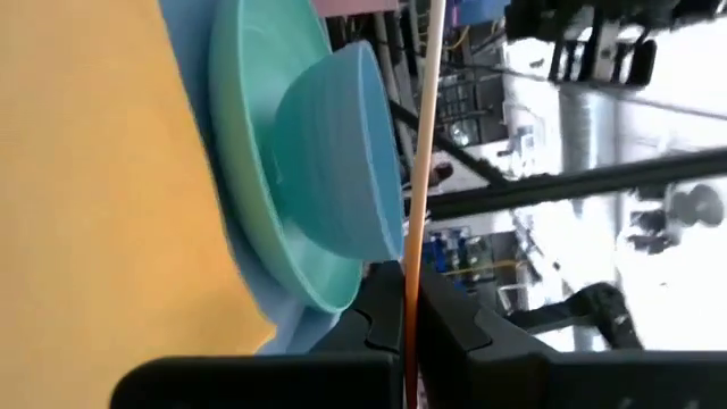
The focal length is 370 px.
### Give me the depth of the spot at pixel (212, 292). Use a full sentence.
Measured from the camera, the spot at pixel (212, 292) is 0.165 m away.

### Give me the depth of the spot at pixel (428, 211). Use a full sentence.
Measured from the camera, the spot at pixel (428, 211) is 0.610 m away.

### Give me the depth of the spot at pixel (130, 170). Use a full sentence.
Measured from the camera, the spot at pixel (130, 170) is 0.130 m away.

